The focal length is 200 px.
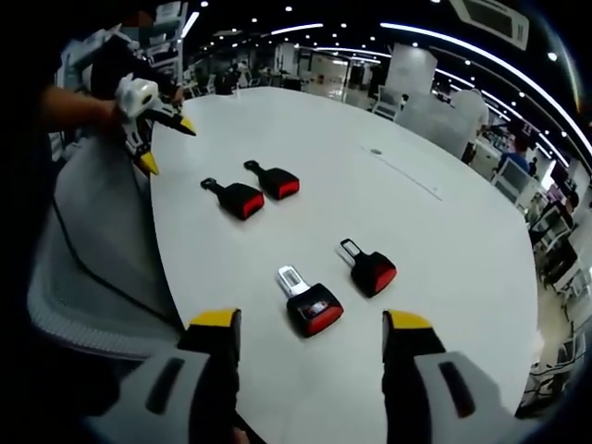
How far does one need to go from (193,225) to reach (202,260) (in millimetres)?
73

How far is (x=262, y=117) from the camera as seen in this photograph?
0.701 meters

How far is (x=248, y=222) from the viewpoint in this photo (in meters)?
0.295

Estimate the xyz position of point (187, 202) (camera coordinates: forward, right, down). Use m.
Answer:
(0.315, -0.212, -0.046)

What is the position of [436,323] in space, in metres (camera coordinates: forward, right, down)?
(0.199, 0.184, 0.132)

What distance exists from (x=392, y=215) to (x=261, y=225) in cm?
23.7

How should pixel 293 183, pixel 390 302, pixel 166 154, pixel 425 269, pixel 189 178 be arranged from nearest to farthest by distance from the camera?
1. pixel 390 302
2. pixel 425 269
3. pixel 293 183
4. pixel 189 178
5. pixel 166 154

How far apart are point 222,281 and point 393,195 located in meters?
0.366

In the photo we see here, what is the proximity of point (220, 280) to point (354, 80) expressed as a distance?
548.3cm

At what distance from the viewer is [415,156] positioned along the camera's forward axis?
23.33 inches

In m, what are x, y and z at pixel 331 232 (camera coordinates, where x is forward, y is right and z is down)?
(0.297, 0.045, 0.008)

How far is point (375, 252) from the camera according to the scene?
251mm

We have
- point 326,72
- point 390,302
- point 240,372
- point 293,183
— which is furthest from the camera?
point 326,72

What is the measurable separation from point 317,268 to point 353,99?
17.419 feet

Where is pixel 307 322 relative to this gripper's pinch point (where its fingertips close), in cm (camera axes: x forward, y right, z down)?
(5.3, 0.1, 3.3)

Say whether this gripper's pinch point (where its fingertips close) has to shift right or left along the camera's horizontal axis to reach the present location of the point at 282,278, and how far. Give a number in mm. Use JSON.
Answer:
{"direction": "left", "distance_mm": 28}

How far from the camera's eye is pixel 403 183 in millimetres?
433

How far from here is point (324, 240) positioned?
28.4cm

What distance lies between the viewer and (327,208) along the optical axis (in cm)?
33.4

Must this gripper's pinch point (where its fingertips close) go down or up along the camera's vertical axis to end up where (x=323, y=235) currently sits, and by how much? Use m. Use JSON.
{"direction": "up", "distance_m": 0.049}

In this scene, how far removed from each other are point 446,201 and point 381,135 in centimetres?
42.5

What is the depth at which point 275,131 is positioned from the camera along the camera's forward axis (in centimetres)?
58.2

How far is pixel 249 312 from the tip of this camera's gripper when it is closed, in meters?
0.105

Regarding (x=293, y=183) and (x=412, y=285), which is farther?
(x=293, y=183)

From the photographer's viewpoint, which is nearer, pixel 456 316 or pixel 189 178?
pixel 456 316

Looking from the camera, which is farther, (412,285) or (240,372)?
(412,285)

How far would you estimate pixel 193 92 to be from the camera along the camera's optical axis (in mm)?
3154
